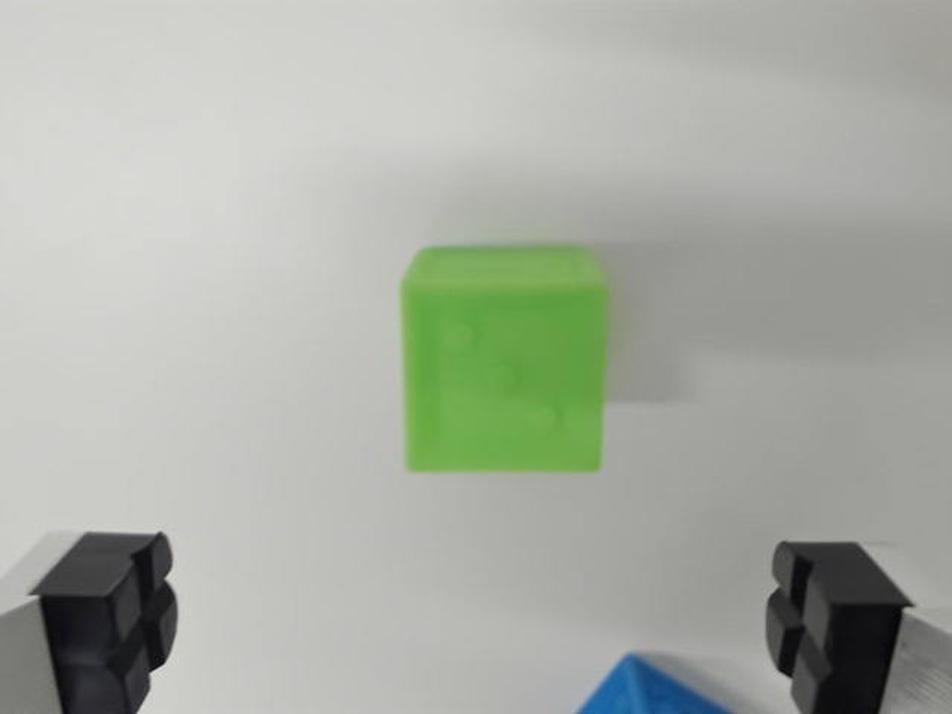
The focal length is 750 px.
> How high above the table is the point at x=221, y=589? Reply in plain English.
It's 0.000 meters up.
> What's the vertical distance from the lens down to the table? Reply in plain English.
It's 0.243 meters up.
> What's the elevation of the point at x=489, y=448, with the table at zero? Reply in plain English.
It's 0.052 meters up.
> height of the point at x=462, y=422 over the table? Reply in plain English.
Its height is 0.052 meters.
